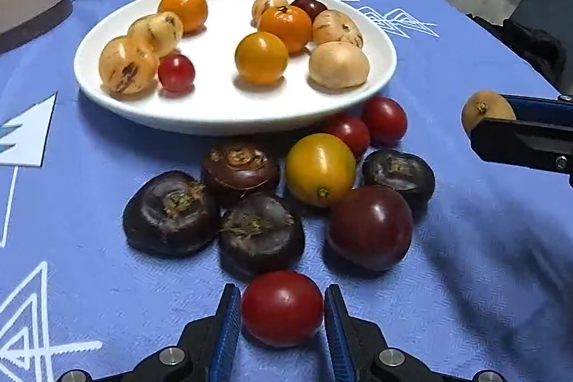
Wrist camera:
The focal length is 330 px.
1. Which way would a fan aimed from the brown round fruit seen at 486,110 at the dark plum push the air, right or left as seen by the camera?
left
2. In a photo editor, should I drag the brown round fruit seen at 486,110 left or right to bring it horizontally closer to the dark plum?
left
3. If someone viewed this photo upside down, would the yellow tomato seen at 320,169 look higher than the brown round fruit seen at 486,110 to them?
yes
